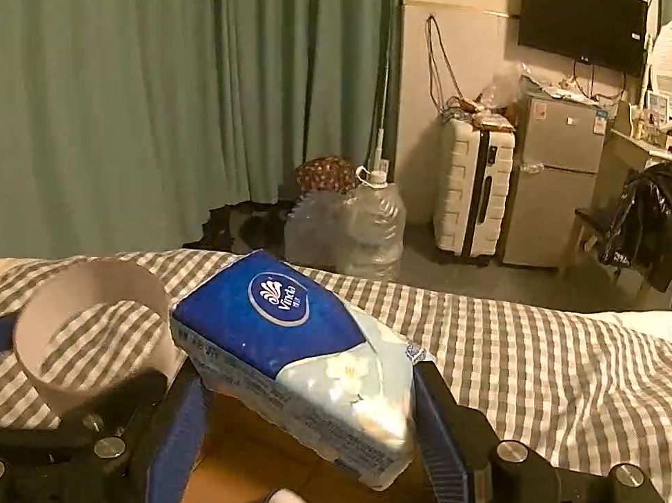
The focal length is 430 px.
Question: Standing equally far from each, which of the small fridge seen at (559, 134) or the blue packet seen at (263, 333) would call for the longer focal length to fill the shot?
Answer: the blue packet

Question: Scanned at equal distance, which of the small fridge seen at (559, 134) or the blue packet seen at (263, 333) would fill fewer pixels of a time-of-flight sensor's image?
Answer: the blue packet

